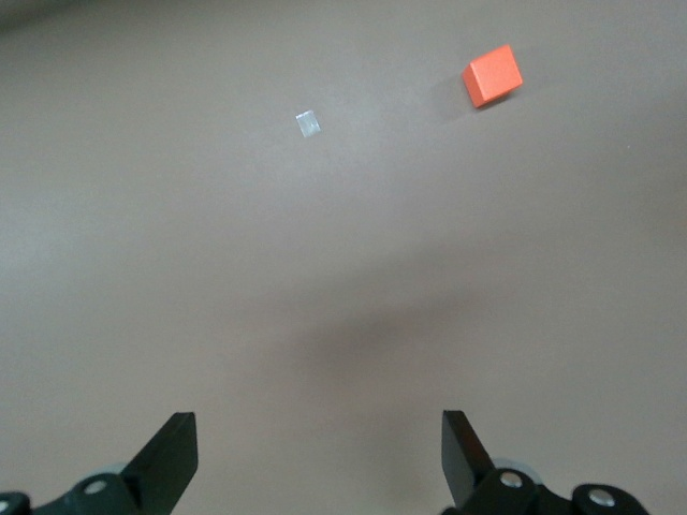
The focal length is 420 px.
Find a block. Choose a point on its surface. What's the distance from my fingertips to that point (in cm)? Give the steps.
Where the fingertips would meet: pixel (320, 419), depth ≈ 16.4 cm
Block: pixel (492, 75), depth ≈ 49.3 cm
Forward = object depth − fingertip depth = 49.3 − 16.4 = 32.9 cm
Right of the fingertips ≈ 18.4 cm
Down from the fingertips ≈ -28.5 cm
Straight-line distance = √(forward² + right² + down²) = √(32.9² + 18.4² + (-28.5)²) = 47.3 cm
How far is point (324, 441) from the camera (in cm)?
63.8
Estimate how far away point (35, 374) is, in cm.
64.3
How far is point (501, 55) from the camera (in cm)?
48.9
